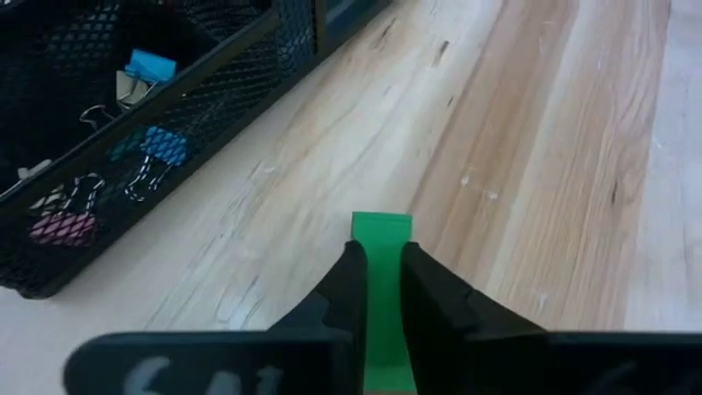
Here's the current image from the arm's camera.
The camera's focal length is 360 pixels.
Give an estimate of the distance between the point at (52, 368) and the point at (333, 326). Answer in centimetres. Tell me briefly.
Estimated: 7.4 cm.
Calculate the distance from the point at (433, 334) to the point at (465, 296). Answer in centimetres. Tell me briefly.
Approximately 1.0 cm.
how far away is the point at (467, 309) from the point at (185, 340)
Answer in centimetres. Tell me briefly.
Approximately 4.9 cm.
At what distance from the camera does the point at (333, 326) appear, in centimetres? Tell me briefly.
Estimated at 6.0 cm.
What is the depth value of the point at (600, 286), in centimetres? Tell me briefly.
Somewhere near 10.1 cm.
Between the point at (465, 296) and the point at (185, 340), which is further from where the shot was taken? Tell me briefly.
The point at (465, 296), I'd say.
